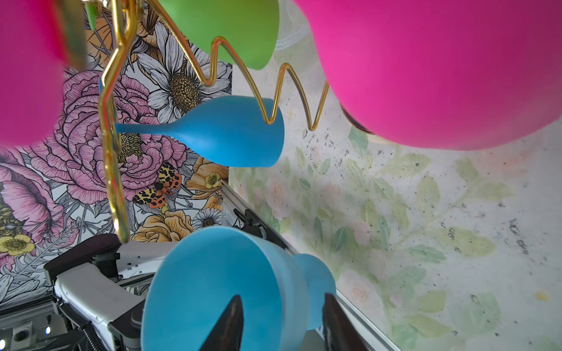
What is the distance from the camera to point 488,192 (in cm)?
21.8

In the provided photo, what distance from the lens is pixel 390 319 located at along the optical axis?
0.313m

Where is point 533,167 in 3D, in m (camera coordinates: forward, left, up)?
(0.193, -0.229, 0.007)

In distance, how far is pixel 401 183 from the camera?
28.7cm

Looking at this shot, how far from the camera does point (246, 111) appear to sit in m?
0.235

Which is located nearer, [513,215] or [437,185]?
[513,215]

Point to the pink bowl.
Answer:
(445, 65)

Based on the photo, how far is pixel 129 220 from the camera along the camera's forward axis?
68.1cm

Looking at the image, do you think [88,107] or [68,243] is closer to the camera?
[88,107]

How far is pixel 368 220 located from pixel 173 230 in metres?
0.701

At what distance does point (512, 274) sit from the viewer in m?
0.207

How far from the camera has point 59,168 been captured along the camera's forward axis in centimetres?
55.1

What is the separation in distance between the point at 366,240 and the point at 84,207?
74.0cm

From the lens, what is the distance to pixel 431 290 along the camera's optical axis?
26.5 centimetres

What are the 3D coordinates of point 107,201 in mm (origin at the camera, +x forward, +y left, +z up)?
(631, 513, -73)

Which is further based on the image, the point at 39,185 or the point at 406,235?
the point at 39,185

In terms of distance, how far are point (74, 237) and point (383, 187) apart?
81.5 cm

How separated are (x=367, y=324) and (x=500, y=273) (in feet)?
0.692
